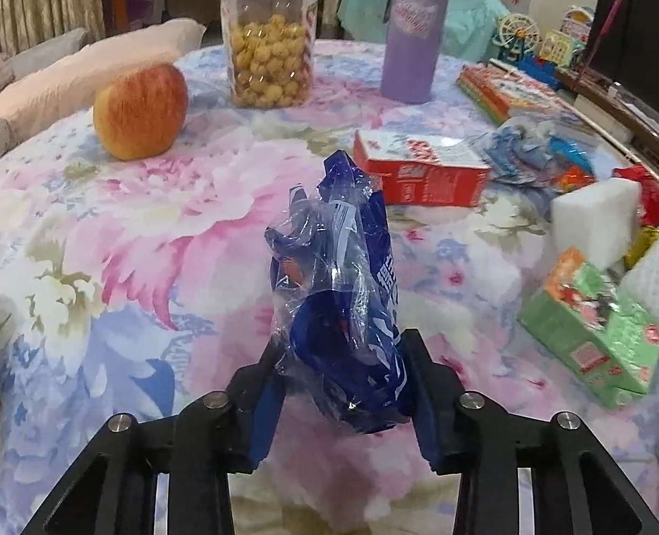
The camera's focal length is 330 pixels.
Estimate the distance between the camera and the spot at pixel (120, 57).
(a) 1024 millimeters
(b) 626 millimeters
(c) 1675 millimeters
a
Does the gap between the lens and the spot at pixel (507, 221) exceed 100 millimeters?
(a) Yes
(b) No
a
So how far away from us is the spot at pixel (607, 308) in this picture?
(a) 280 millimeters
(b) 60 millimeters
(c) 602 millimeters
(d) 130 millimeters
d
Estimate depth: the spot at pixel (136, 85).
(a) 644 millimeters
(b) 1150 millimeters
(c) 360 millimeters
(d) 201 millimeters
d
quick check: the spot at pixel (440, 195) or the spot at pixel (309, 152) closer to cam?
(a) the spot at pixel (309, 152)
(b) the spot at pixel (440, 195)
b
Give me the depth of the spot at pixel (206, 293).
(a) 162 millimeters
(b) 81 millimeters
a
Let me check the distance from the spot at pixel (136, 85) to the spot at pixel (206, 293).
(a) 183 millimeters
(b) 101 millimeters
a
